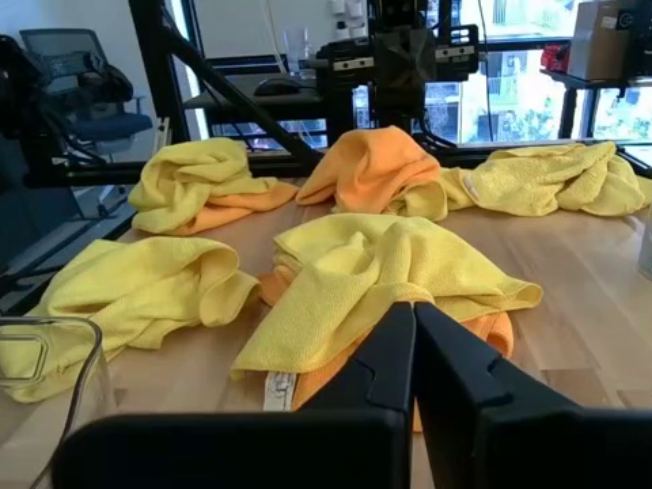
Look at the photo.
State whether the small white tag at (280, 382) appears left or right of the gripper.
I'm going with left.

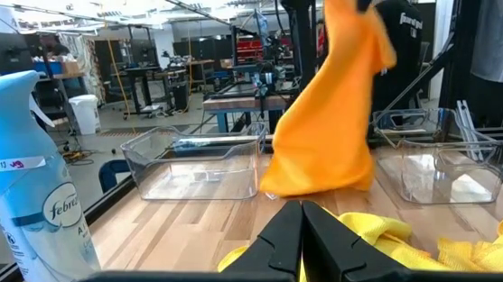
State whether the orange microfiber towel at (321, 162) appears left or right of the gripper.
I'm going with right.

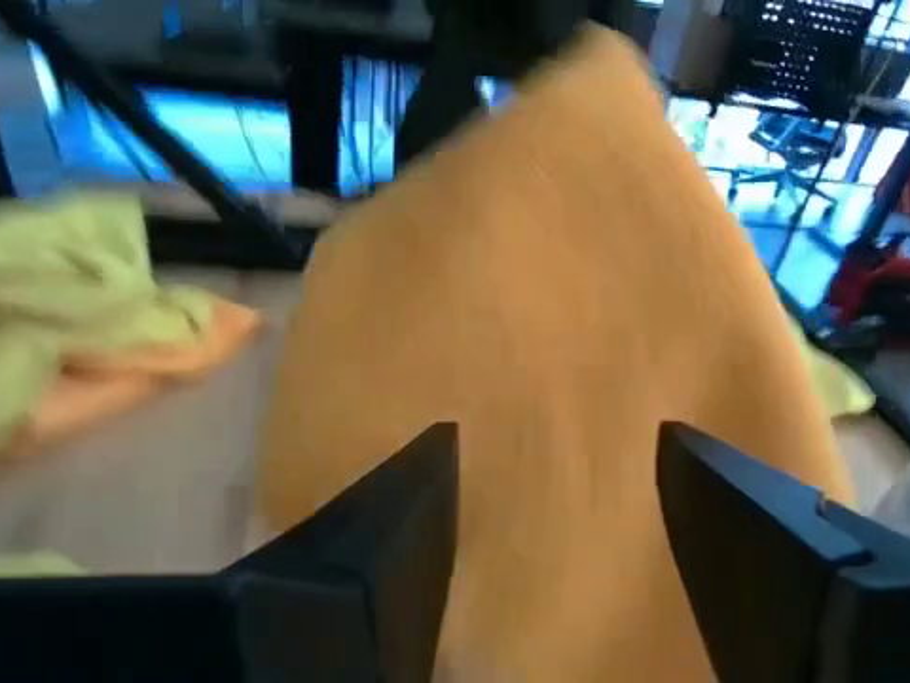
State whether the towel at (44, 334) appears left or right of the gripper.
I'm going with left.

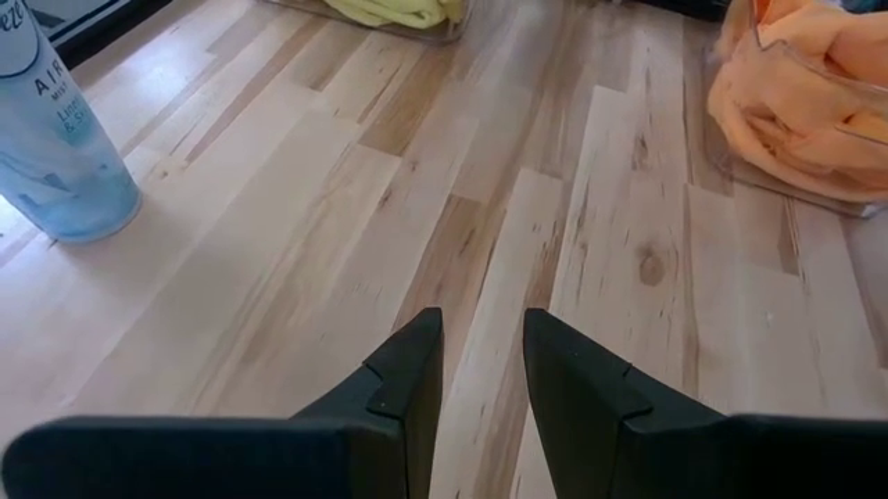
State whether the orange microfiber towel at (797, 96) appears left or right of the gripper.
I'm going with right.

